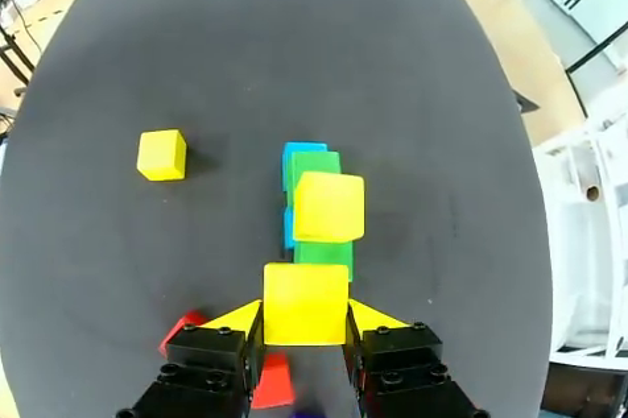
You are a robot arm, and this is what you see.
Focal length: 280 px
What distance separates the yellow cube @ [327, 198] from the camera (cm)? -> 12.9 cm
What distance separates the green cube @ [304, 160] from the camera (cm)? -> 16.0 cm
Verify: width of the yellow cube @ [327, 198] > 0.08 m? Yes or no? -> No
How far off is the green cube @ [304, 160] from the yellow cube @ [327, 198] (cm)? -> 4.0 cm
